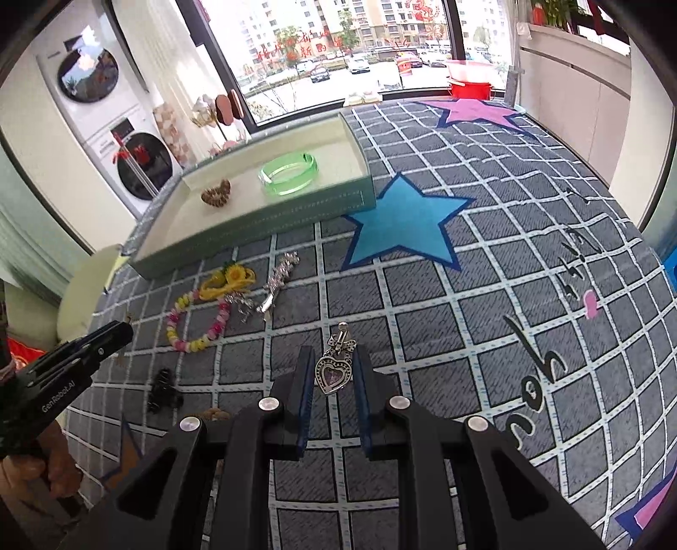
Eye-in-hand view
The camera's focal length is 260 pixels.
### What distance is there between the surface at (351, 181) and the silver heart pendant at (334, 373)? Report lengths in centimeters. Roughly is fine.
approx. 15 cm

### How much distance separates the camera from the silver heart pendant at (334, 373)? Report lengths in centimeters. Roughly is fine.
approx. 13 cm

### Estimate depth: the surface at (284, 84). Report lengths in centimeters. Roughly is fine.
approx. 152 cm

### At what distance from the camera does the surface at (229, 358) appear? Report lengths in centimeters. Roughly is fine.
approx. 18 cm

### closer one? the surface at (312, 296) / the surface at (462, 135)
the surface at (312, 296)

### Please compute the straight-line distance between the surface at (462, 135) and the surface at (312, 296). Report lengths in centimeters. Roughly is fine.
approx. 29 cm

